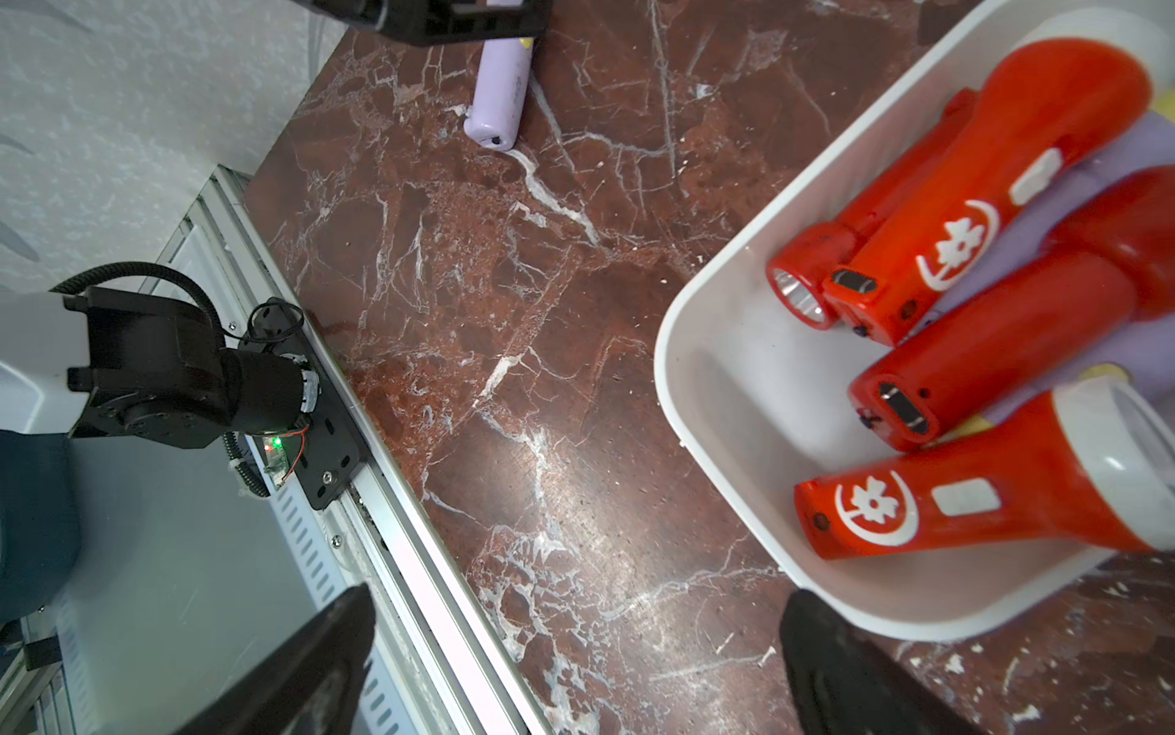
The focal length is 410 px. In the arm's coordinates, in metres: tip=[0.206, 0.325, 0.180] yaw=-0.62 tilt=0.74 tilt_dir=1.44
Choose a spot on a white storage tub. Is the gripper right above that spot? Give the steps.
White storage tub: at (753, 376)
Where the gripper would land: (684, 509)
Offset right in the picture ≈ 0.043 m
Offset up in the picture ≈ 0.074 m
Picture right, in the arm's axes = (cos(yaw), sin(yaw)) = (cos(-0.62), sin(-0.62)) = (0.814, -0.581)
Picture up, in the arm's axes = (-sin(yaw), cos(yaw)) = (0.581, 0.814)
Move = offset right × picture right + offset up × picture up = 0.043 × (0.814, -0.581) + 0.074 × (0.581, 0.814) = (0.078, 0.035) m
Target = tip + move = (0.206, 0.325) + (0.078, 0.035) = (0.284, 0.360) m
Length of the move = √(0.078² + 0.035²) = 0.085 m
Lined up (within 0.02 m)? 0.085 ≥ 0.02, so no
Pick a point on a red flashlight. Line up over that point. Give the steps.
Red flashlight: at (973, 187)
Where the gripper would land: (684, 509)
Offset right in the picture ≈ 0.124 m
Offset up in the picture ≈ 0.126 m
Picture right, in the arm's axes = (cos(yaw), sin(yaw)) = (cos(-0.62), sin(-0.62)) = (0.814, -0.581)
Picture up, in the arm's axes = (-sin(yaw), cos(yaw)) = (0.581, 0.814)
Move = offset right × picture right + offset up × picture up = 0.124 × (0.814, -0.581) + 0.126 × (0.581, 0.814) = (0.174, 0.031) m
Target = tip + move = (0.206, 0.325) + (0.174, 0.031) = (0.380, 0.356) m
Length of the move = √(0.174² + 0.031²) = 0.177 m
Lined up already (within 0.02 m)? 0.177 ≥ 0.02, so no
